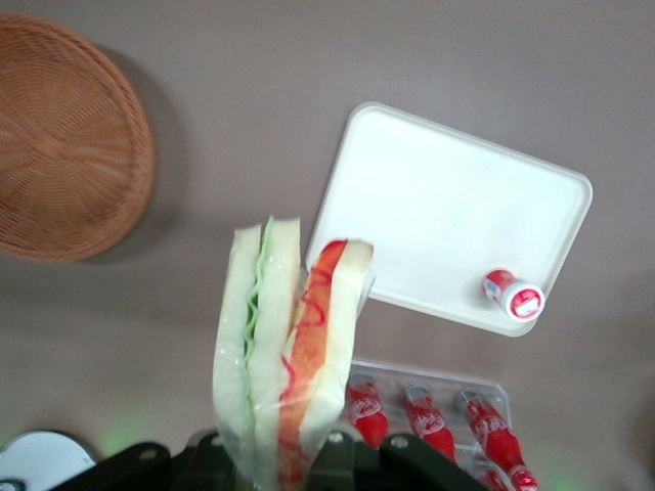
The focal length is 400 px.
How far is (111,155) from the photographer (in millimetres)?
526

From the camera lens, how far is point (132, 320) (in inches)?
23.69

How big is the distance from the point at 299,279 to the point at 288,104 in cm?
43.7

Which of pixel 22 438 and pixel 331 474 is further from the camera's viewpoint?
pixel 22 438

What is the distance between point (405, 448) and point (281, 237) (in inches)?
3.38

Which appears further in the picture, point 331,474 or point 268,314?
point 268,314

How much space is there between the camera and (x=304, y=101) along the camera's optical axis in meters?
0.534

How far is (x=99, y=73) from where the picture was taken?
46.6 centimetres

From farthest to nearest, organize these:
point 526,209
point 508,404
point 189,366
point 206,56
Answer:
1. point 508,404
2. point 189,366
3. point 526,209
4. point 206,56

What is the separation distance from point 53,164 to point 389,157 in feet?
1.484

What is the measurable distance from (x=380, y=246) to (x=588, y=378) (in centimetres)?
43.3

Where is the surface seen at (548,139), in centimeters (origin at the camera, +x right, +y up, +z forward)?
(31.0, 15.8, 56.2)

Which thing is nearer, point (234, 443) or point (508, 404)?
point (234, 443)

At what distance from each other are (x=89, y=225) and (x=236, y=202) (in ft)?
0.662

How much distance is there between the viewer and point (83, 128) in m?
0.516

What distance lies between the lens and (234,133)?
0.540m

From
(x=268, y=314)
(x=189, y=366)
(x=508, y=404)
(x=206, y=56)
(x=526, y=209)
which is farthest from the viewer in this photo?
(x=508, y=404)

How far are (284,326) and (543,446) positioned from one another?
2.475 ft

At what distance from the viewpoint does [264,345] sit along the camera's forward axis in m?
0.130

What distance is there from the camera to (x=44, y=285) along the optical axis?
58.2 cm

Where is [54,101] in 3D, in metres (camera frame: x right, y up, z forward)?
(-0.354, 0.191, 0.506)

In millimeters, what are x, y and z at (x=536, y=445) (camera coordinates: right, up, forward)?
(363, -343, 693)

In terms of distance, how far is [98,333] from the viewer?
1.984ft
